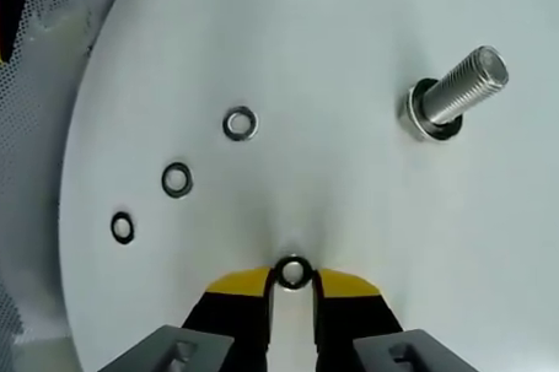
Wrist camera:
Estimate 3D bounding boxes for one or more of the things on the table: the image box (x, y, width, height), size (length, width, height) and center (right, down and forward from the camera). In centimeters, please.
silver metal bolt: [401, 47, 108, 94]; [3.2, 2.6, 6.5]; [7.8, -3.6, 9.7] cm

